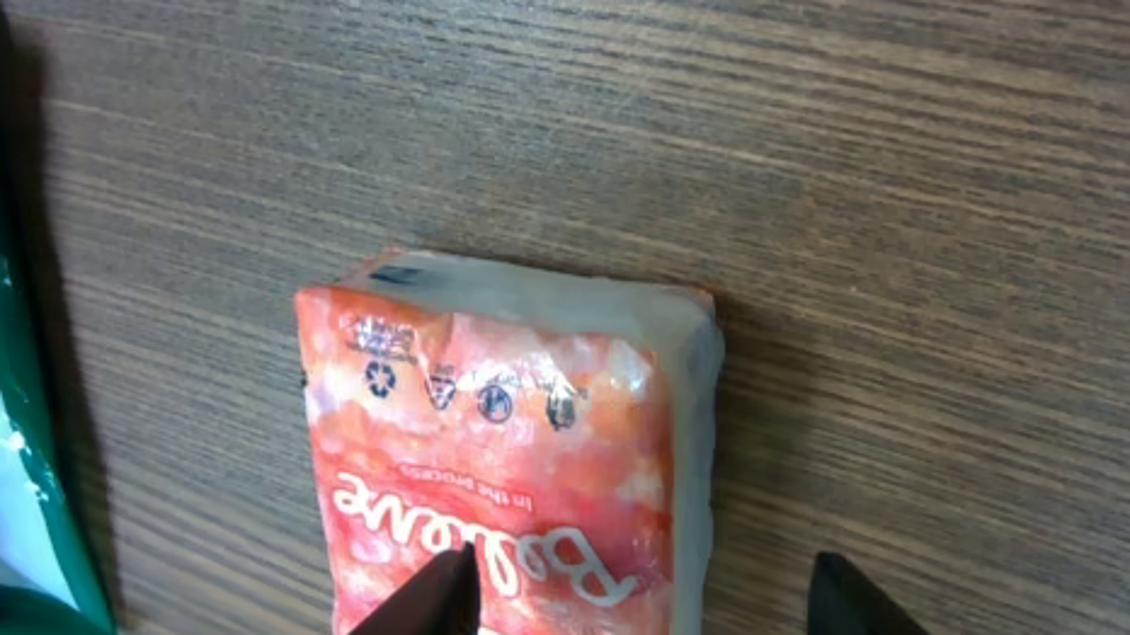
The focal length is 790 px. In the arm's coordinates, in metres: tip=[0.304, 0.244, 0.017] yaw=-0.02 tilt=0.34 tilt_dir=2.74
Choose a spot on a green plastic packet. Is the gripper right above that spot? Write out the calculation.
Green plastic packet: pixel (37, 614)
Where the gripper would land: (645, 580)
Error right in the image: about -0.165 m
Error up in the image: about -0.068 m
Image right, in the arm's axes = (cos(yaw), sin(yaw)) = (cos(-0.02), sin(-0.02)) = (1.000, -0.020)
Image up, in the arm's axes = (-sin(yaw), cos(yaw)) = (0.020, 1.000)
Move = error right * image right + error up * image up = -0.165 * (1.000, -0.020) + (-0.068) * (0.020, 1.000) = (-0.166, -0.065) m
Goal = tip + move = (0.304, 0.244) + (-0.166, -0.065) = (0.138, 0.179) m
Length of the move = sqrt((-0.166)^2 + (-0.065)^2) = 0.178 m
Lined up (within 0.02 m)? 0.178 >= 0.02, so no
